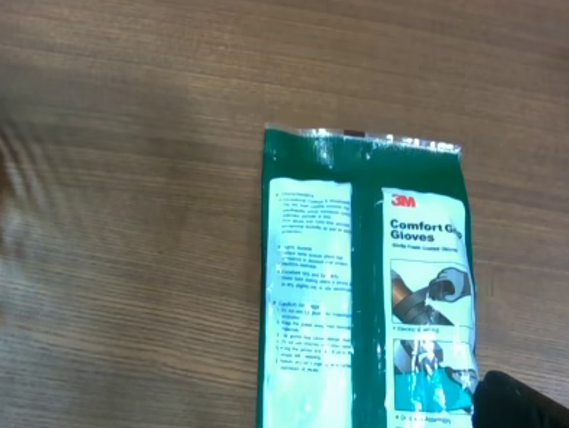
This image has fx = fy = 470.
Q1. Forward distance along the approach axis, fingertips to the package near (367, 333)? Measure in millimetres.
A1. 143 mm

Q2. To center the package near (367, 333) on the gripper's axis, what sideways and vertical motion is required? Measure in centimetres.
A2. Right: 8 cm, then down: 9 cm

